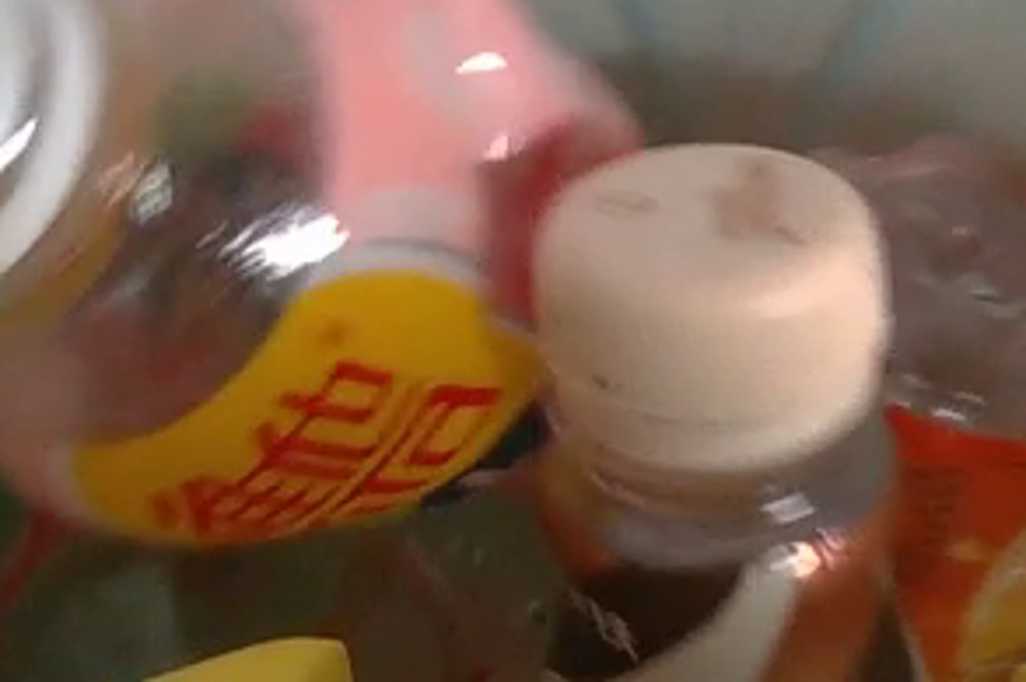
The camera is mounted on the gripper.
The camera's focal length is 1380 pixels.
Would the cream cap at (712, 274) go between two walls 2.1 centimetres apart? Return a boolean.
False
